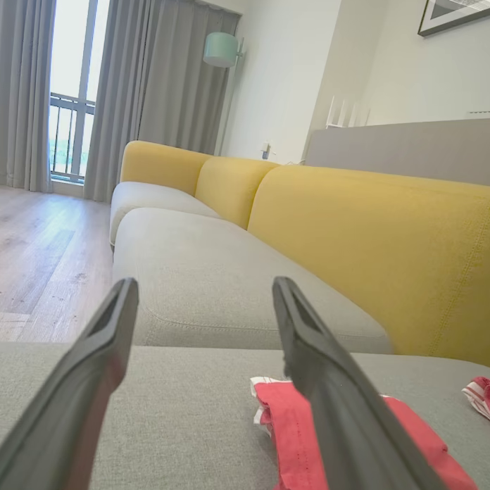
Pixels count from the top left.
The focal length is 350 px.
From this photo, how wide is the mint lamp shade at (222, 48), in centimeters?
31.5 cm
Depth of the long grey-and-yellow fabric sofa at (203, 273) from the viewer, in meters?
0.766 m
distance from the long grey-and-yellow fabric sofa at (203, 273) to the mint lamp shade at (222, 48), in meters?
2.821 m
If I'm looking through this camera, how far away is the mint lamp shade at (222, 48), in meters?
2.902 m
